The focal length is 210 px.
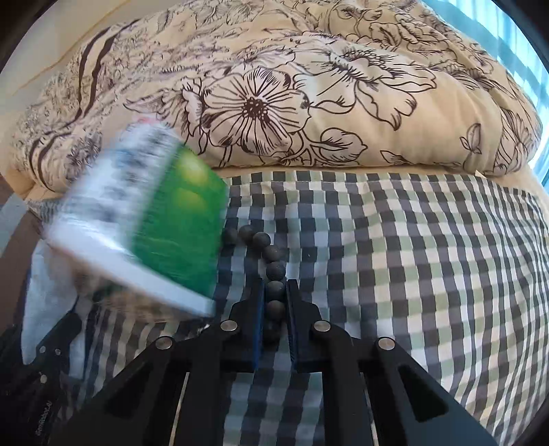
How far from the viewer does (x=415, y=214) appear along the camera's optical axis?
0.125 meters

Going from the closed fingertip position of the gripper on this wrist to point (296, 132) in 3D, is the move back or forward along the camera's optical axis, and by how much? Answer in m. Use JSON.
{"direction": "forward", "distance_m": 0.020}

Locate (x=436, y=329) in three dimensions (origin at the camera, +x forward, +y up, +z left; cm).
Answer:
(8.2, -5.5, -9.0)

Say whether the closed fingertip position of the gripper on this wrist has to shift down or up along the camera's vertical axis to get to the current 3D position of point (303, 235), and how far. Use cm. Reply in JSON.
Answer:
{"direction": "up", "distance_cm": 3.3}

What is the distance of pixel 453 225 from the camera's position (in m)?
0.113

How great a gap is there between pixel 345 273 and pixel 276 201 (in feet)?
0.229

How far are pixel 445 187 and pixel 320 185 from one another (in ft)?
0.356

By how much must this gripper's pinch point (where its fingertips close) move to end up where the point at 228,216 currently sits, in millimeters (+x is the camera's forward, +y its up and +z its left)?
(27, 47, 36)

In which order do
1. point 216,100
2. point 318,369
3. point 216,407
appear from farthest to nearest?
point 216,100, point 318,369, point 216,407

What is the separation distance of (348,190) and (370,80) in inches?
3.96

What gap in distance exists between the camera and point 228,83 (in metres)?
0.146

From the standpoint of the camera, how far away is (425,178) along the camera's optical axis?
13.8 centimetres

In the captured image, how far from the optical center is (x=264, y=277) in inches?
5.05

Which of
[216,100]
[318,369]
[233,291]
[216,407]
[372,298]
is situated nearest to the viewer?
[216,407]

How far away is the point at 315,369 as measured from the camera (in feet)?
0.210

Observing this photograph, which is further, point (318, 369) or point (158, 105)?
point (158, 105)

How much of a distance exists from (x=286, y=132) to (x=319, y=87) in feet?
0.162

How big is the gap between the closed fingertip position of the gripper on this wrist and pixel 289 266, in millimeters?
16

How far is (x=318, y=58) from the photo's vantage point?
0.144 meters

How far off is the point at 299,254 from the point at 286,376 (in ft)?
0.243

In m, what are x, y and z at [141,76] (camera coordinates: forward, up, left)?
(0.278, 0.310, 0.267)

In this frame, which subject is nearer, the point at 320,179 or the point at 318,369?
the point at 318,369

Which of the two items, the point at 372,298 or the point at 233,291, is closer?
the point at 372,298

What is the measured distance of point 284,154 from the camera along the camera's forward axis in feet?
0.527

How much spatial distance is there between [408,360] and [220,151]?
18.5cm

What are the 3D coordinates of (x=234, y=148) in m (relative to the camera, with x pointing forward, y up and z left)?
(0.163, 0.067, 0.033)

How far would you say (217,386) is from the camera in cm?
4.7
